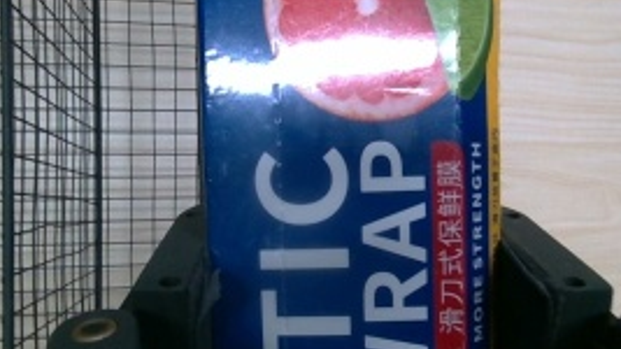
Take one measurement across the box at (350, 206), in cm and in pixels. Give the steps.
Real size ≈ 4.6 cm
Endpoints: (207, 208), (496, 205)
Size in pixels = sqrt((496 - 207)^2 + (208 - 205)^2) = 289 px
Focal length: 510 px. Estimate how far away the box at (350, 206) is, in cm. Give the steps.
Distance from the camera = focal length * real size / size in pixels = 510 * 4.6 / 289 = 8.1 cm
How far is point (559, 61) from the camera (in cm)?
37.3
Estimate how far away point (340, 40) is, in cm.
7.9
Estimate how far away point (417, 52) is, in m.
0.079
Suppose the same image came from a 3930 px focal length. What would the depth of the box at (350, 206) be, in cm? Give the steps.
Distance from the camera = focal length * real size / size in pixels = 3930 * 4.6 / 289 = 62.6 cm
